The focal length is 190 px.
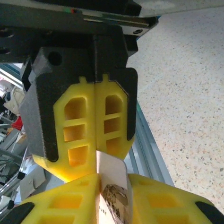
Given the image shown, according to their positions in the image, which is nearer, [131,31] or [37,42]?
[37,42]

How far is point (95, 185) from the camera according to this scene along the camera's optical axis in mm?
75

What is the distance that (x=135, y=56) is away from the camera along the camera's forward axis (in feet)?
1.851

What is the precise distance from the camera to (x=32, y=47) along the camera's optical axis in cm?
8.1

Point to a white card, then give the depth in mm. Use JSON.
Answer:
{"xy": [112, 187], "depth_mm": 81}

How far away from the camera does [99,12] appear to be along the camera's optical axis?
8.4cm

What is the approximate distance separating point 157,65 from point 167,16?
0.202m

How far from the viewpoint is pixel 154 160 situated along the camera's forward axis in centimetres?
30.5

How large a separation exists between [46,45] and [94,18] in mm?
24

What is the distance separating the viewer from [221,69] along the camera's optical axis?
30.2 centimetres

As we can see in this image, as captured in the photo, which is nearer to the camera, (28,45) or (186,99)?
(28,45)

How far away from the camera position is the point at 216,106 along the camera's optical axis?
0.273 metres

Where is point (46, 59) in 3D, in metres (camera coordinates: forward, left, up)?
(0.073, 0.026, 0.021)

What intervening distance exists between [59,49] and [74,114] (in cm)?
2.9

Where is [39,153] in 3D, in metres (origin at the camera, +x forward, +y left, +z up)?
(0.083, 0.033, -0.019)

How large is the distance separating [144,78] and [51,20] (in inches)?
15.87

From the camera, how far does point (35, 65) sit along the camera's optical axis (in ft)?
0.268

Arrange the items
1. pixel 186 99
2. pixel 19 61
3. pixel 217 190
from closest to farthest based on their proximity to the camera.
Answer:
1. pixel 19 61
2. pixel 217 190
3. pixel 186 99
